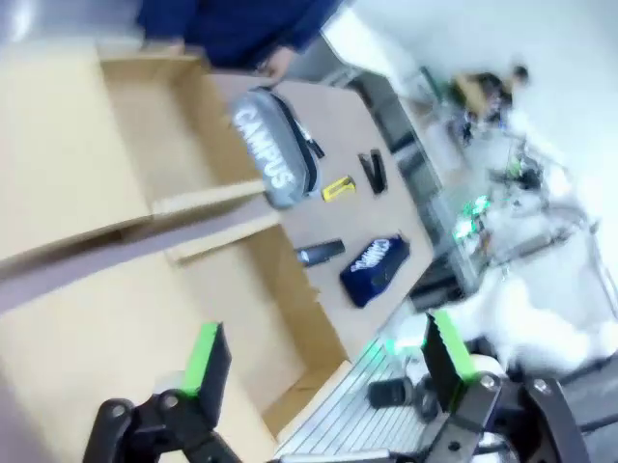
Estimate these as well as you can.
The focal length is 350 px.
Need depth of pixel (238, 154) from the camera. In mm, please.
479

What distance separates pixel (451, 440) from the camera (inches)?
2.8

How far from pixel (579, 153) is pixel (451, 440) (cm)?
359.6

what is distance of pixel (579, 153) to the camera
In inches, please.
99.2

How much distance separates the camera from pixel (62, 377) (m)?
0.196

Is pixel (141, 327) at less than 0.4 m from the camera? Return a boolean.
True

